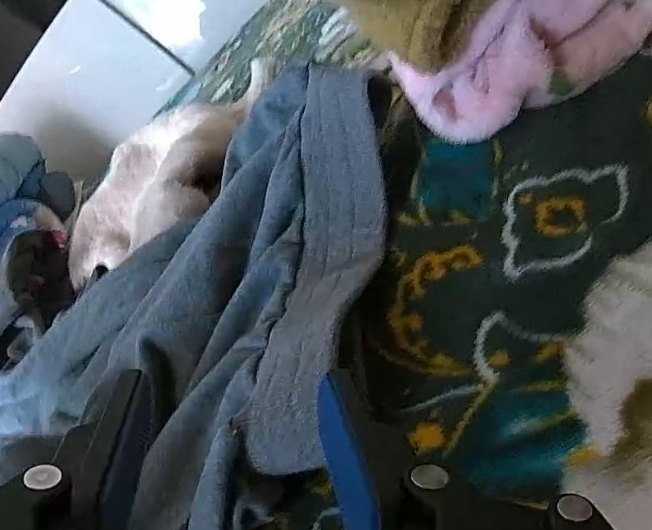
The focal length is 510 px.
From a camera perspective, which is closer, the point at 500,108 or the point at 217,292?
the point at 500,108

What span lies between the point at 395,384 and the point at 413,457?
8.2cm

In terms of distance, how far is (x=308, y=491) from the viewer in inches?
6.58

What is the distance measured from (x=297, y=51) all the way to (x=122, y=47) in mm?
1398

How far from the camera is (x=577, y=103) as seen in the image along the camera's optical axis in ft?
0.584

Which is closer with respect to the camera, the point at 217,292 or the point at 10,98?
the point at 217,292

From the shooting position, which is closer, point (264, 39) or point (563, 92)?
point (563, 92)

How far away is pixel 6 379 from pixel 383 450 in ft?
1.634

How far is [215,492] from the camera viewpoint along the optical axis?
0.506 feet

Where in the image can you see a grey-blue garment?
(233, 279)

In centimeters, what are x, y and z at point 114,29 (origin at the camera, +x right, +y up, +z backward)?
(-77.3, 90.4, -163.1)

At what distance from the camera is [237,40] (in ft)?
4.057

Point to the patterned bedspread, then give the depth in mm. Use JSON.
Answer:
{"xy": [519, 265], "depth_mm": 160}

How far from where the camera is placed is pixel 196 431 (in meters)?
0.178

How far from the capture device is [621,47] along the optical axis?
16.6cm

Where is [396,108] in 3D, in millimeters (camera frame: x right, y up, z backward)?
(45, 94, -294)

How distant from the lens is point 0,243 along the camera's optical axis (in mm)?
1199

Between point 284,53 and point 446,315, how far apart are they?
1.944ft

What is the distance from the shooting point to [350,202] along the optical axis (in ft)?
0.729
